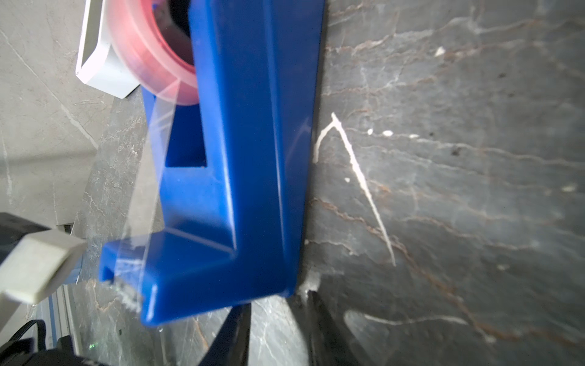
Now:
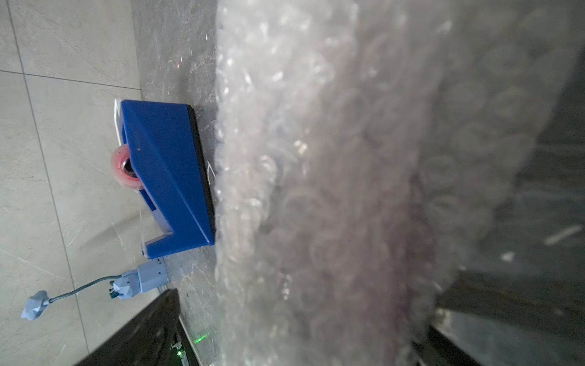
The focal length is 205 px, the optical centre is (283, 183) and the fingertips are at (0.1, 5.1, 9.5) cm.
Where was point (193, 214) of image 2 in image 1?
[283, 217]
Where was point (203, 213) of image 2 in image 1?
[296, 224]
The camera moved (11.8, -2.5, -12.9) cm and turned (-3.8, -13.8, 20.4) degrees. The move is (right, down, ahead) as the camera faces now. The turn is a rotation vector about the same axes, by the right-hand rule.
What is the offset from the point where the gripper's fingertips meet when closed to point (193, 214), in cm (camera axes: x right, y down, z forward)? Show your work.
Same point in image 1: (283, 217)
Lens distortion: small
With the camera's turn undone = (283, 217) rotated by (3.8, 13.8, -20.4) degrees = (342, 193)
Shift in x = 342 − 193 = 149 px
Pixels from centre = 342 − 283 = 59 px
Depth = (focal length × move right − pixels from centre × move ahead) ÷ shift = (205 × 11.8 − 59 × (-12.9)) ÷ 149 = (2419 − (-761.1)) ÷ 149 = 3180.1 ÷ 149 = 21.3 cm
Right of the camera ≈ -9.2 cm
Down from the camera ≈ 3.0 cm
From the fingertips = (right, down, depth) − fingertips = (-9.2, 3.0, 21.3) − (0.1, 5.1, 9.5) = (-9.3, -2.1, 11.8) cm
Between the fingers? no
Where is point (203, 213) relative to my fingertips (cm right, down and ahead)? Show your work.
Same point in image 1: (296, 224)
Lens distortion: small
With the camera's turn undone = (296, 224) rotated by (3.8, 13.8, -20.4) degrees = (358, 196)
Shift in x = 358 − 203 = 155 px
Pixels from centre = 358 − 283 = 75 px
Depth = (focal length × move right − pixels from centre × move ahead) ÷ shift = (205 × 11.8 − 75 × (-12.9)) ÷ 155 = (2419 − (-967.5)) ÷ 155 = 3386.5 ÷ 155 = 21.8 cm
Right of the camera ≈ -8.5 cm
Down from the camera ≈ 3.0 cm
From the fingertips = (right, down, depth) − fingertips = (-8.5, 3.0, 21.8) − (0.1, 5.1, 9.5) = (-8.6, -2.1, 12.3) cm
Between the fingers? no
